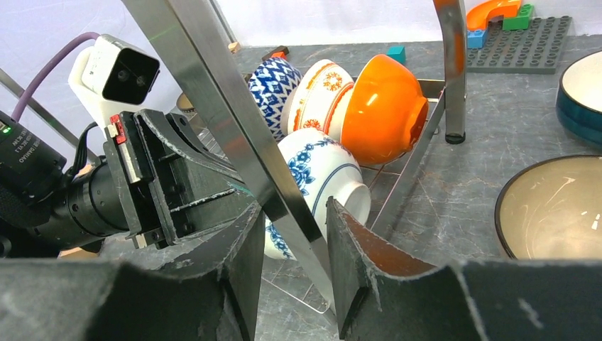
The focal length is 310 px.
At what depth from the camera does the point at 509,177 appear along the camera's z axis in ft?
1.052

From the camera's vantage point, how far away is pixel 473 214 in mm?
307

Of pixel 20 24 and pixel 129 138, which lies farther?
pixel 20 24

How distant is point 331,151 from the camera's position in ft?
0.763

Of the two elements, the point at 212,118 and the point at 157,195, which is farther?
the point at 157,195

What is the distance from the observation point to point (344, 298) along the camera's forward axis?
90 millimetres

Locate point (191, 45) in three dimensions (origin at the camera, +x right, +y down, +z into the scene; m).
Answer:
(-0.030, -0.035, 0.086)

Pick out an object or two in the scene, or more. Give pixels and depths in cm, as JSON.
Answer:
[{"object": "blue-patterned bowl", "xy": [273, 82], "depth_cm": 36.0}, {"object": "red-patterned bowl", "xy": [319, 88], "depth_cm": 32.5}, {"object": "orange bowl", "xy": [387, 113], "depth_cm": 27.5}]

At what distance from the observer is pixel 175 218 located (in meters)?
0.219

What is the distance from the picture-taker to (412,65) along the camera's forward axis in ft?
1.688

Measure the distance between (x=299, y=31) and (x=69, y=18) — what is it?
477mm

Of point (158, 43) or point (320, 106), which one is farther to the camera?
point (320, 106)

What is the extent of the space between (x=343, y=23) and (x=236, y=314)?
0.684 metres

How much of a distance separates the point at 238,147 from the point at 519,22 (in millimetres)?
534

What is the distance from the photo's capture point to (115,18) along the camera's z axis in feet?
2.186

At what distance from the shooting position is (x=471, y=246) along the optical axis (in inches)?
11.34

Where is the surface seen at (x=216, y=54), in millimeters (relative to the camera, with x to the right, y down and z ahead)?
(-26, -36, 94)

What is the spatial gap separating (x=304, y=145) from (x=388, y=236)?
15.6 cm
